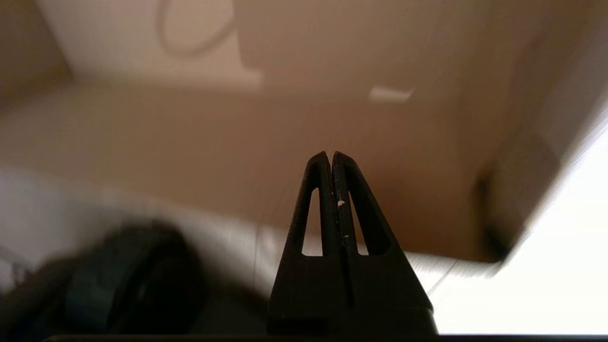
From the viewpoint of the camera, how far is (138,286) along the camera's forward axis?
1.058 ft

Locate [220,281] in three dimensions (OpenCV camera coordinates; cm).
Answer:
(-12.5, 16.2, 44.7)

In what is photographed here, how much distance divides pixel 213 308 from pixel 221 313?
0.013 metres

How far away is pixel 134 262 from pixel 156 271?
0.101 ft

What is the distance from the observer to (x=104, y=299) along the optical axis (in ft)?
0.964

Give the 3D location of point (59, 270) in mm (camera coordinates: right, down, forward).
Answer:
(-249, 100, 306)

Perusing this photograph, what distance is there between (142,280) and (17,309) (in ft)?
0.327

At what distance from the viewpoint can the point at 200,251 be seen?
412 millimetres

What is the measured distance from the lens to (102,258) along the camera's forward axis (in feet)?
1.037

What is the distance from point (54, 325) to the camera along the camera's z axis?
0.284m

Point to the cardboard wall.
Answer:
(380, 157)

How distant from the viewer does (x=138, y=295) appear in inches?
12.60

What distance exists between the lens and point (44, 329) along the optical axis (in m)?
0.279

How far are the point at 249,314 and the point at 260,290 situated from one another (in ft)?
0.117

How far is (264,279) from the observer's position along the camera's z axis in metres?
0.415
